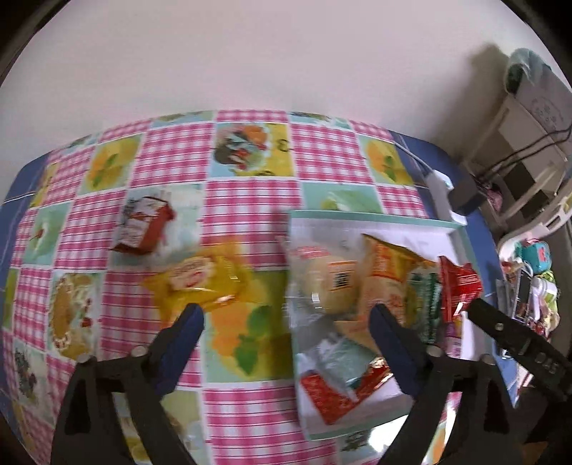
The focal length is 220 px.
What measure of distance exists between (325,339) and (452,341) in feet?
0.51

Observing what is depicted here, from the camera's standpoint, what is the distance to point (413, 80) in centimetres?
28.7

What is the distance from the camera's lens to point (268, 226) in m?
0.25

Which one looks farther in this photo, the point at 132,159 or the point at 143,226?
the point at 132,159

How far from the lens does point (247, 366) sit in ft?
0.60

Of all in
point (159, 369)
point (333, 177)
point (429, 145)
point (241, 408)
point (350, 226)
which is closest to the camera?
point (159, 369)

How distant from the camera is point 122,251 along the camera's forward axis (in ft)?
0.64

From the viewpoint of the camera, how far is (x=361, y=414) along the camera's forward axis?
168 millimetres

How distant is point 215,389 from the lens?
0.17 metres

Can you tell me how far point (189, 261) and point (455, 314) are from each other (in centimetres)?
27.7

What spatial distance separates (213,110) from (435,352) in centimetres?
43.3

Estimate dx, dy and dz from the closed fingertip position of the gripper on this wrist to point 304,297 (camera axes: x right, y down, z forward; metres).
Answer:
(0.016, 0.009, 0.051)

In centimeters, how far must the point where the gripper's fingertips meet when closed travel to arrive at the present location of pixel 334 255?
7.5

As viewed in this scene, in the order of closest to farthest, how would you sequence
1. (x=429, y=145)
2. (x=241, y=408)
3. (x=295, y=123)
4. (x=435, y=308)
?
(x=241, y=408) → (x=435, y=308) → (x=295, y=123) → (x=429, y=145)

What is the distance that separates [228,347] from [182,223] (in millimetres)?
151

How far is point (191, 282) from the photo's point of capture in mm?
166

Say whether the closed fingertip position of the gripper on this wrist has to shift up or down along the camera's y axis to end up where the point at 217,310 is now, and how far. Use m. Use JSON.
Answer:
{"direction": "down", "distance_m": 0.030}

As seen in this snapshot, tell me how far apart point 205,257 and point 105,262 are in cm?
15.1

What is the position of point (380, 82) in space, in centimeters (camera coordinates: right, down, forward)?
(18.1, -30.9, 30.0)

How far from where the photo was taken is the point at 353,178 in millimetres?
312

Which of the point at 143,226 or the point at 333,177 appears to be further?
the point at 333,177

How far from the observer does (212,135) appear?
0.30 meters

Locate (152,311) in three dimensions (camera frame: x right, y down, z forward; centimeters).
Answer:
(-13.8, 6.9, 19.2)

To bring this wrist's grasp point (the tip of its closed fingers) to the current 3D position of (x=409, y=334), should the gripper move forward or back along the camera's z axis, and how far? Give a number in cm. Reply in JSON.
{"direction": "back", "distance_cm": 5.2}

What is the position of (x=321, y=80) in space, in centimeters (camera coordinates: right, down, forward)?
(6.4, -29.0, 30.2)

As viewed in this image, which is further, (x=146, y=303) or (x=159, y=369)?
(x=146, y=303)

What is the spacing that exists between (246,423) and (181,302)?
133 mm
